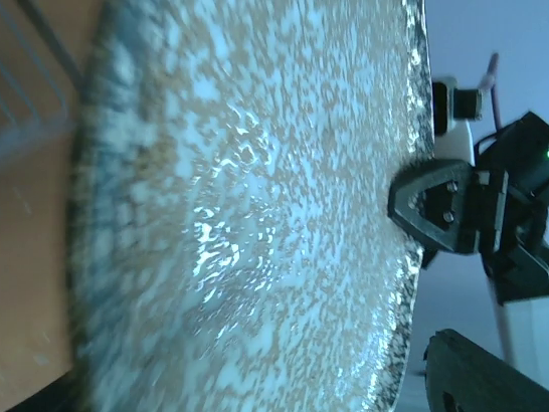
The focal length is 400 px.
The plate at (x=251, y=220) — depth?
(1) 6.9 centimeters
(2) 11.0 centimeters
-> 2
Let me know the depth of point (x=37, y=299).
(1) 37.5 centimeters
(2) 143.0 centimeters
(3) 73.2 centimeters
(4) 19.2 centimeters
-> 1
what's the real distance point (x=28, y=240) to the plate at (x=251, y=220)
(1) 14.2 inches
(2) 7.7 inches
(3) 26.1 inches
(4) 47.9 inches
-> 1
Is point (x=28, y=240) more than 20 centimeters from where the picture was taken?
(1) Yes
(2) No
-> 1
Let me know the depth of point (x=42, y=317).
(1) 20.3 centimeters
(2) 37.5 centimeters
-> 2
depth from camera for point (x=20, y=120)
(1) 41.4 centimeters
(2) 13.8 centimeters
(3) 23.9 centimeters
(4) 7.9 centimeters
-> 1
